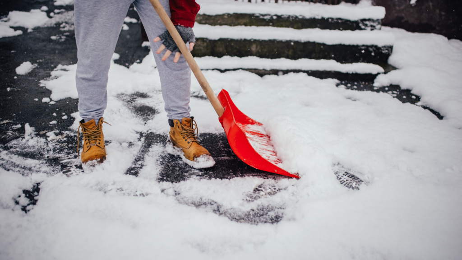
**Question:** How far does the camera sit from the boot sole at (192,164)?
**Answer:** ~1199 mm.

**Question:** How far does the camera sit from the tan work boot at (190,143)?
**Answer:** ~1230 mm.

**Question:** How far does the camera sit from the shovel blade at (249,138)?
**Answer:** ~1228 mm.

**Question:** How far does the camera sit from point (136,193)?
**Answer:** ~1044 mm.

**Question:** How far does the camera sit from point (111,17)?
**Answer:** ~1031 mm.

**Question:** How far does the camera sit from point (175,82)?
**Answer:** ~1178 mm.

